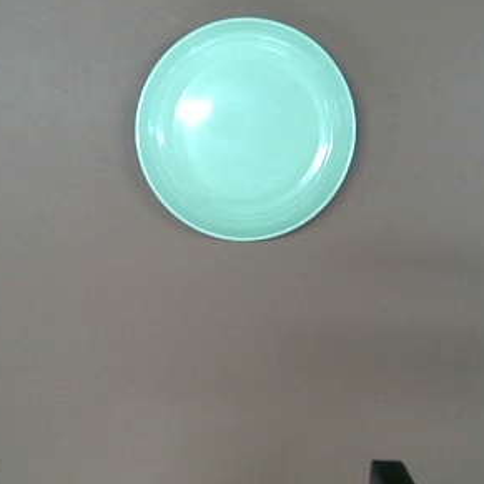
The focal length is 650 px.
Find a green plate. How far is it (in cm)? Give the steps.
Pixel: (248, 127)
Edge pixels: (246, 17), (246, 242)
Size in pixels = 242 - 17 = 225 px
Real size: about 20.2 cm
Depth = focal length * real size / size in pixels = 650 * 20.2 / 225 = 58.4 cm
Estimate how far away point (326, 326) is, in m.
0.635
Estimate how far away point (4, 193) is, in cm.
63.1
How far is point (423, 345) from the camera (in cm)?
63.3
